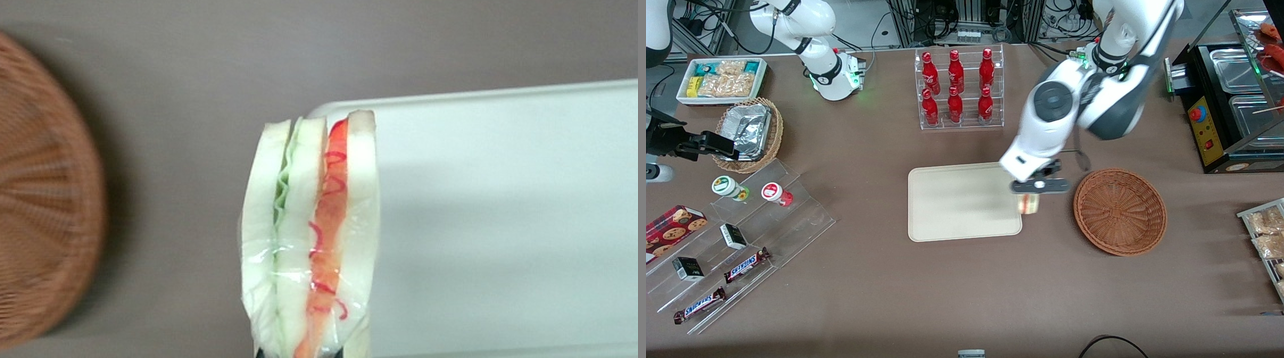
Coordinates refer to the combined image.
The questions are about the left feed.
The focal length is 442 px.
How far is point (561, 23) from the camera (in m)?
0.368
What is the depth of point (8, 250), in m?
0.411
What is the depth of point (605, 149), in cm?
38.4
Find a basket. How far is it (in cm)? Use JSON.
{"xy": [29, 192], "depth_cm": 39.7}
